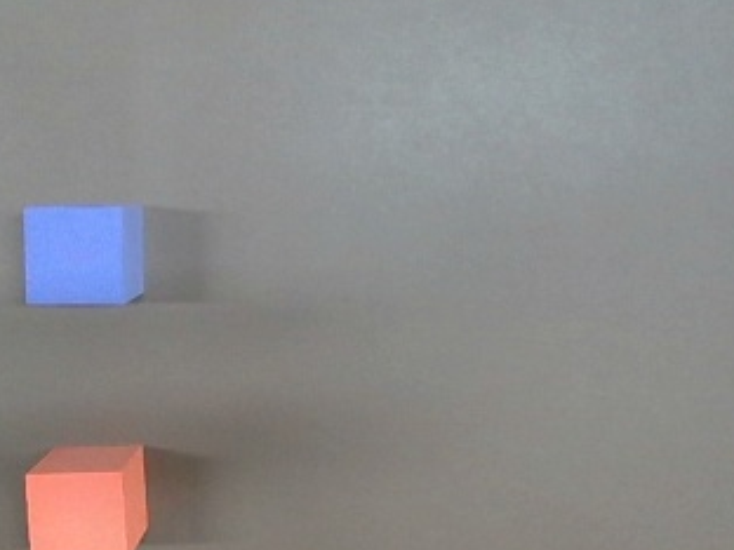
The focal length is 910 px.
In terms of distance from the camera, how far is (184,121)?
0.601 m

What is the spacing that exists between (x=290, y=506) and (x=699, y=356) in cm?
30.2

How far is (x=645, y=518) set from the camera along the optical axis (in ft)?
2.106

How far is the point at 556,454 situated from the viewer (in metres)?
0.635

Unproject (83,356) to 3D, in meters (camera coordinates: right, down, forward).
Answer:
(-0.193, 0.055, 0.618)

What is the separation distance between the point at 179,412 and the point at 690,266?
36.3 cm

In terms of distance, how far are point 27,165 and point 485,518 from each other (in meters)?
0.395

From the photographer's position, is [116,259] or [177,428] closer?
[116,259]

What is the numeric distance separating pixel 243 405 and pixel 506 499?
195mm

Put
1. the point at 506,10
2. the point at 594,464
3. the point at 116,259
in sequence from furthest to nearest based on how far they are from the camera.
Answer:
the point at 594,464 → the point at 506,10 → the point at 116,259

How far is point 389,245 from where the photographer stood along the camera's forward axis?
0.615 m

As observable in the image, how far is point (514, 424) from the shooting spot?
0.632 m

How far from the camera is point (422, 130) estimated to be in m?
0.606

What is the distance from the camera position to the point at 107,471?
57.3 centimetres

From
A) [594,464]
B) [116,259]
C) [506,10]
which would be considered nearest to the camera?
[116,259]

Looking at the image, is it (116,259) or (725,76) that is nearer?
(116,259)

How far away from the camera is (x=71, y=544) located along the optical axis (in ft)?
1.885

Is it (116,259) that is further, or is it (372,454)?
(372,454)

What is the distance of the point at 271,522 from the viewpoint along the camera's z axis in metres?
0.637

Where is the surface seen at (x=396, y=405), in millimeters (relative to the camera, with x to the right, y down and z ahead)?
(20, 90, 628)

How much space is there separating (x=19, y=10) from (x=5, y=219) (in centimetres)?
13.8

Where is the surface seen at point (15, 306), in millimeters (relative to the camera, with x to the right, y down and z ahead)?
(-238, 22, 613)

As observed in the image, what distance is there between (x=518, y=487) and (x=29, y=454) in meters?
0.340
